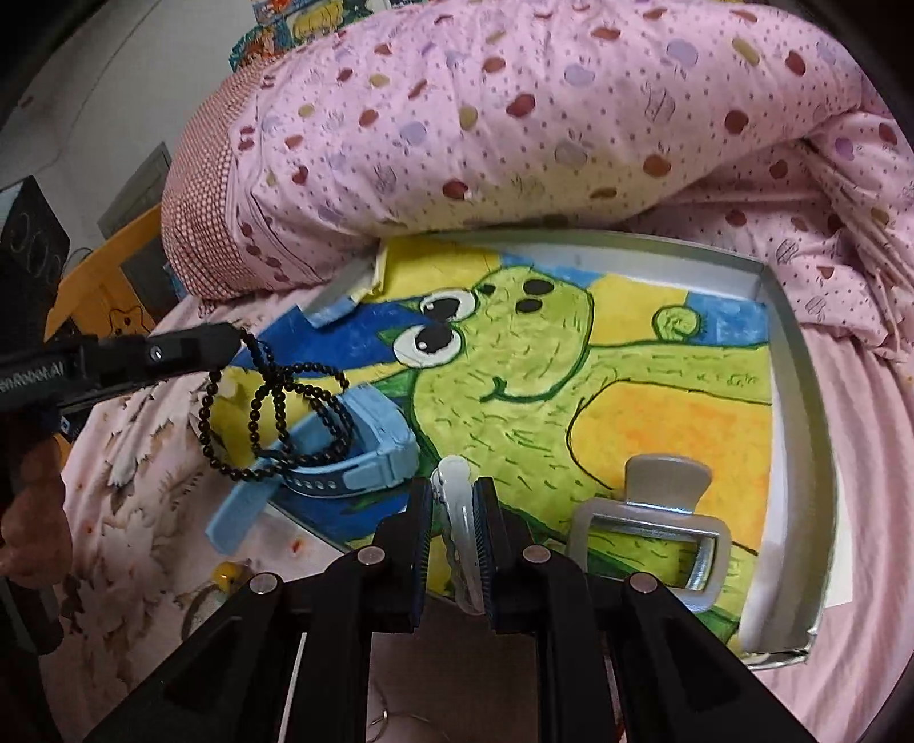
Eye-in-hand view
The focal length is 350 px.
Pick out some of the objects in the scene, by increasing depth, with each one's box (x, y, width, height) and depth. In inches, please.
- silver claw clip: [566, 454, 166, 158], 4.1 in
- silver claw clip: [430, 455, 54, 160], 4.9 in
- light blue wristwatch: [206, 385, 213, 169], 5.9 in
- green dinosaur painting: [354, 265, 417, 376], 7.7 in

